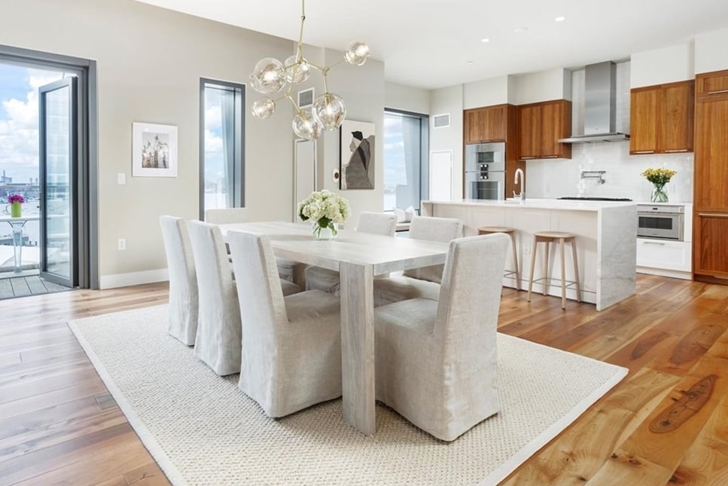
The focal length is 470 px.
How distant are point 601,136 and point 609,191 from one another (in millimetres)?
828

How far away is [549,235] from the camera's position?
4.29 meters

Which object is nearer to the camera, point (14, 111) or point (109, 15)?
point (109, 15)

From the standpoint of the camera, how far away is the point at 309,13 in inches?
182

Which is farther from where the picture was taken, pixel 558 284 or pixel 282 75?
pixel 558 284

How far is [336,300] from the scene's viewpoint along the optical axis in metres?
2.51

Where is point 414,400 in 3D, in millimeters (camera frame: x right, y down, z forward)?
(222, 691, 2090)

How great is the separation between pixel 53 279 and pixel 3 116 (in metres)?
2.12

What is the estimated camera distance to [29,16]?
14.3ft

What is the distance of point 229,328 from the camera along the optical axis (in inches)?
107

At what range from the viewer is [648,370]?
2803mm

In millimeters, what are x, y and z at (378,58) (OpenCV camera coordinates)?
(191, -2460, 6295)

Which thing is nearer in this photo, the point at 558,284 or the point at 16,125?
the point at 558,284

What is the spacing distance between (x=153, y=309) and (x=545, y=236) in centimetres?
356

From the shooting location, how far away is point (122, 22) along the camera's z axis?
16.1 feet

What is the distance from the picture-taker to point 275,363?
2.16 metres

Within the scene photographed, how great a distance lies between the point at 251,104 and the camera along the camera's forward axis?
5.88 metres

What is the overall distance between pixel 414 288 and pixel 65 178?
4229 mm

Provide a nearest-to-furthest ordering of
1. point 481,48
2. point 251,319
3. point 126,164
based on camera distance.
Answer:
point 251,319, point 126,164, point 481,48

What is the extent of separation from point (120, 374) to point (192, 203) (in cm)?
311

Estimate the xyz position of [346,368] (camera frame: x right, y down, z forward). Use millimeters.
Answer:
(-77, 560, 2122)

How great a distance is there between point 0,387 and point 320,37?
443cm

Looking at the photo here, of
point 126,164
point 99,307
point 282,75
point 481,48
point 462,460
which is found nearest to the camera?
point 462,460
